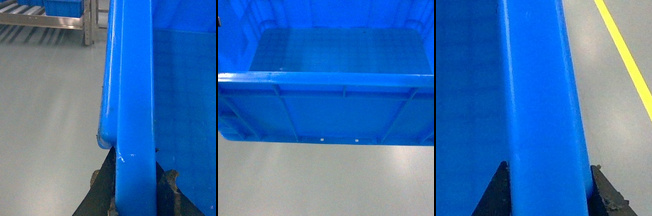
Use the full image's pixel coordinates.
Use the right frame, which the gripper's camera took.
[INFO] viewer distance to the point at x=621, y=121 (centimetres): 148.8
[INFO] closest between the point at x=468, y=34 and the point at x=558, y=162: point at x=558, y=162
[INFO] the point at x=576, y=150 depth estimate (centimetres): 7.6
